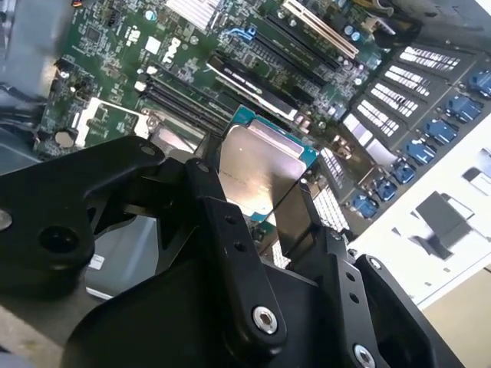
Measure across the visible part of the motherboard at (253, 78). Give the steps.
True size ≈ 33.3 cm
Opposite edges: (55, 78), (369, 78)
Size in pixels = 369 - 55 = 314 px
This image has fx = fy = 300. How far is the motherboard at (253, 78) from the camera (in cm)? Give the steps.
Depth = focal length * true size / size in pixels = 300 * 33.3 / 314 = 31.8 cm
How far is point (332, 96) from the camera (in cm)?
33.1
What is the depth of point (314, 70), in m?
0.316
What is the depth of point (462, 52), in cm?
22.4
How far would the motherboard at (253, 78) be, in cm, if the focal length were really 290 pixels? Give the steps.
Depth = focal length * true size / size in pixels = 290 * 33.3 / 314 = 30.8 cm
